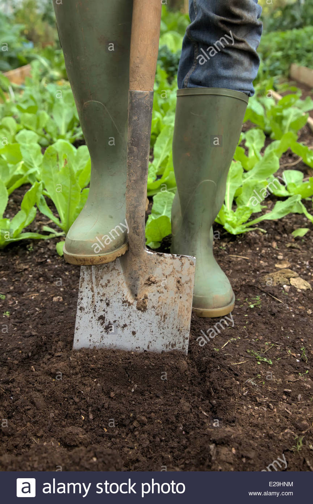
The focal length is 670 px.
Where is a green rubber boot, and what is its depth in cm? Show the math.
Position in the image: (203, 184)
Edge pixels: (201, 315), (205, 87)
Size in the image = sqrt((205 - 201)^2 + (315 - 87)^2) = 228 px
Actual size: about 37.9 cm
Depth = focal length * actual size / size in the image = 670 * 37.9 / 228 = 111.4 cm
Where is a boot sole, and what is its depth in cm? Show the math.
Position in the image: (94, 258)
Edge pixels: (65, 260), (127, 250)
Size in the image = sqrt((127 - 65)^2 + (260 - 250)^2) = 63 px
Actual size: about 9.6 cm
Depth = focal length * actual size / size in the image = 670 * 9.6 / 63 = 102.1 cm
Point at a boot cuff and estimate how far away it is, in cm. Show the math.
Position in the image: (213, 92)
Edge pixels: (177, 90), (248, 96)
Size in the image = sqrt((248 - 177)^2 + (96 - 90)^2) = 71 px
Actual size: about 11.3 cm
Depth = focal length * actual size / size in the image = 670 * 11.3 / 71 = 106.6 cm
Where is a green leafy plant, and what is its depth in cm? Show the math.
Position in the image: (64, 182)
Edge pixels: (62, 228), (67, 142)
Size in the image = sqrt((67 - 62)^2 + (228 - 142)^2) = 86 px
Actual size: about 17.4 cm
Depth = focal length * actual size / size in the image = 670 * 17.4 / 86 = 135.6 cm
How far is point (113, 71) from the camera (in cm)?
100.4
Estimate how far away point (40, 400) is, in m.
0.972
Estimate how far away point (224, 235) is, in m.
1.413
